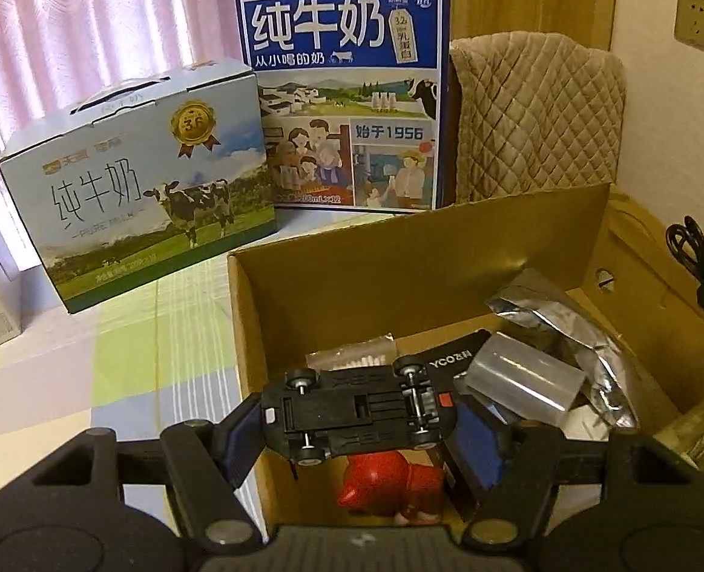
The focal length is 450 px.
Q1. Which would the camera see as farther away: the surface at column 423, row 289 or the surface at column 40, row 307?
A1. The surface at column 40, row 307

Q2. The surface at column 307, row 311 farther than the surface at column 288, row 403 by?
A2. 20.7 cm

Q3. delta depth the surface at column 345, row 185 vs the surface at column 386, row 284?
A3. 19.0 cm

